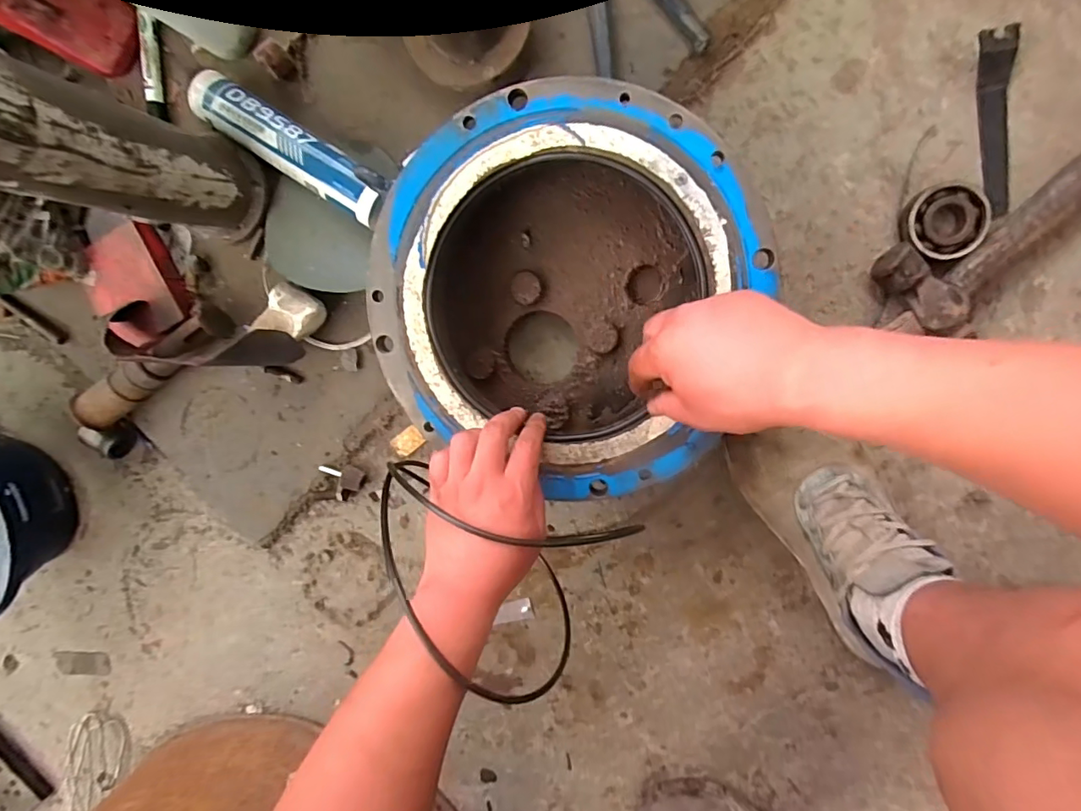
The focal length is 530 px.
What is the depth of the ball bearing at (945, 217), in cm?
51.4
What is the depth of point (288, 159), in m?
0.521
